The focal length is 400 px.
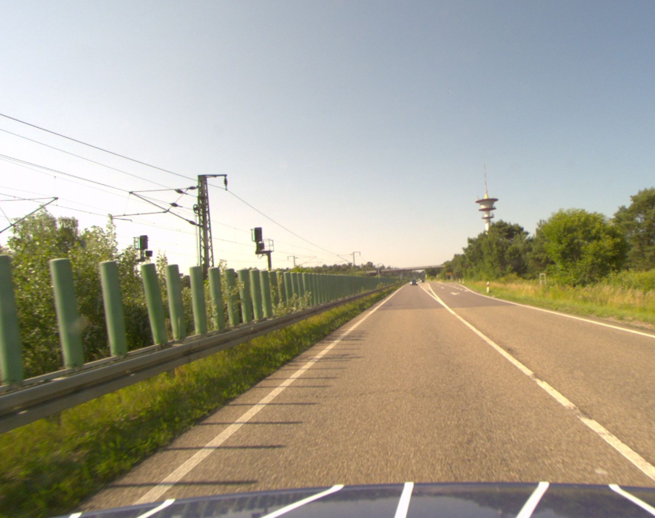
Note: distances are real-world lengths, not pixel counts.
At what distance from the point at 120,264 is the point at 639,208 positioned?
8351cm

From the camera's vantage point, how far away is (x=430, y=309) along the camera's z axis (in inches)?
713

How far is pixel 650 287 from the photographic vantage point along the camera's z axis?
1432 centimetres

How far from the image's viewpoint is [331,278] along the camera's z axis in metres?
19.1

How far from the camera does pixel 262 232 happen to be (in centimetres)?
3834

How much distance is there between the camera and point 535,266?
65.0 meters

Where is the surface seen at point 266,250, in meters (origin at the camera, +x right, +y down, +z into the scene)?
(-5.09, -0.66, 37.73)

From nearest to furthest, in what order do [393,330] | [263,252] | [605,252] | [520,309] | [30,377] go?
[30,377]
[393,330]
[520,309]
[605,252]
[263,252]

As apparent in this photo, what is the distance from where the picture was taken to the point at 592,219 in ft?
66.4

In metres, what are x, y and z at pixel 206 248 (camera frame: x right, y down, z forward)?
(-6.85, -0.56, 25.80)

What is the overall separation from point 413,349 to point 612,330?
5359mm

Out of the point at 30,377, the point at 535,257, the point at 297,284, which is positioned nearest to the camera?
the point at 30,377

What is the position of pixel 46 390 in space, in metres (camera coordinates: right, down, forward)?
(-2.79, 1.37, 4.70)

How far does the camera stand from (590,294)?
1567 centimetres

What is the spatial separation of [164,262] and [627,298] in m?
15.7

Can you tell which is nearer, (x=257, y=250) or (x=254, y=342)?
(x=254, y=342)

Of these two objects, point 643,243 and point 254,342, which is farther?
point 643,243

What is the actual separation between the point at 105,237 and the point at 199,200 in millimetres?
15257

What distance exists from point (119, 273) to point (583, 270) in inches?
881

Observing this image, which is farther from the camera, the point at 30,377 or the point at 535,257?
the point at 535,257

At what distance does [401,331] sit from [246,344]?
18.1 ft

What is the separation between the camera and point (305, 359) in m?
8.74

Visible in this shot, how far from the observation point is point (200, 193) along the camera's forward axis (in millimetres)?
26282
